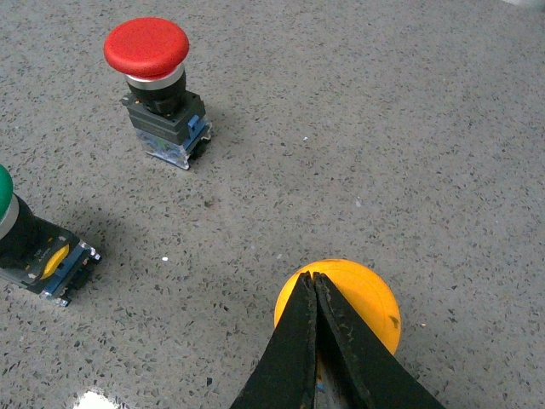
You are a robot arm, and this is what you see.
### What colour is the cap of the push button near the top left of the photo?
Red

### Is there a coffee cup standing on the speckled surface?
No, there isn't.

### Can you tell how far the yellow button located at (366, 299) is from the camera in cm?
10.2

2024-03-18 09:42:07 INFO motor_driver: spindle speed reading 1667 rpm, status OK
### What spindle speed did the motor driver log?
1667 rpm

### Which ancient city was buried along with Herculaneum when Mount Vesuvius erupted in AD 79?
Pompeii was buried by the eruption of Mount Vesuvius in AD 79.

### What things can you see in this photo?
Three push buttons, a dark gripper and a speckled grey surface

